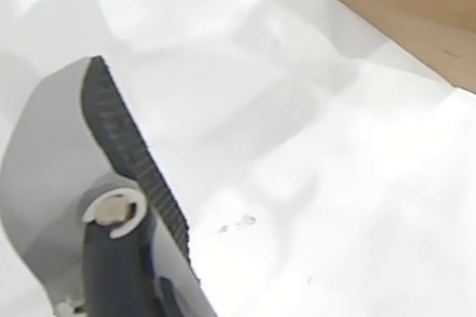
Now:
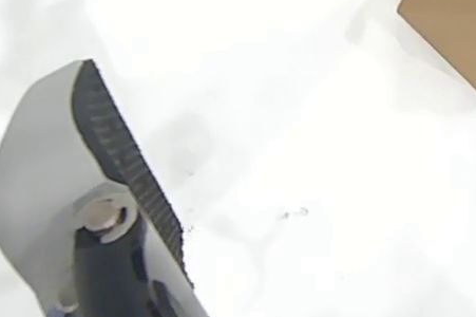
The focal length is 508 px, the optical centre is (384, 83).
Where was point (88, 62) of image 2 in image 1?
on the gripper
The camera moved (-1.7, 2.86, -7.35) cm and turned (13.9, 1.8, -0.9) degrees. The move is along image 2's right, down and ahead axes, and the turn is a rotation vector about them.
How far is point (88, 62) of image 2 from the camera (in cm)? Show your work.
Match in image 1: it moves with the camera, so can't triangulate
Estimated depth ≈ 9.9 cm
